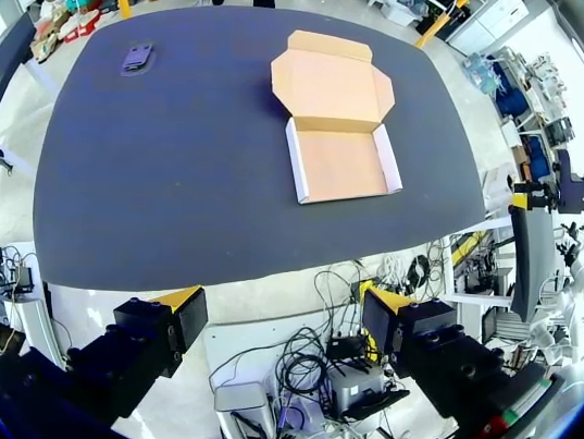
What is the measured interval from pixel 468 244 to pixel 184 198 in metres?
2.031

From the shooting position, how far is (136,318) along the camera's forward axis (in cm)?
6.9

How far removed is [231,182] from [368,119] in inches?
11.11

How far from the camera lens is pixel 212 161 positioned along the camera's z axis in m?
0.350

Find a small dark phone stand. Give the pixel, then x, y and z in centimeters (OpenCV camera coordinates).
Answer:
(138, 58), at (-32.4, -33.7, 31.3)

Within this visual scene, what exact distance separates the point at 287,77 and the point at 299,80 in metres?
0.022

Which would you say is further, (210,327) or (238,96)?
(210,327)

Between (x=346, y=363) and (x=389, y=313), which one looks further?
(x=346, y=363)

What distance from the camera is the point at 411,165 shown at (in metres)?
0.464

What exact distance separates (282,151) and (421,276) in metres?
1.390

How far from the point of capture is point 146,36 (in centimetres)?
33.9

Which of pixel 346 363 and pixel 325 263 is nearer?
pixel 325 263

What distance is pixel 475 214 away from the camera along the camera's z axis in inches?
20.70

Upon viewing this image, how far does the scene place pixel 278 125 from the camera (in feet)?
1.279

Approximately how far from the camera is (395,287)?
1.251m

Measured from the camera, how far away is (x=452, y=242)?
144.3 cm

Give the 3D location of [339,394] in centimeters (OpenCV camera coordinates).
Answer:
(22.5, 81.1, 81.6)

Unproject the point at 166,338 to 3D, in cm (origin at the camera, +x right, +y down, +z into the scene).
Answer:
(-5.1, 5.0, 7.6)
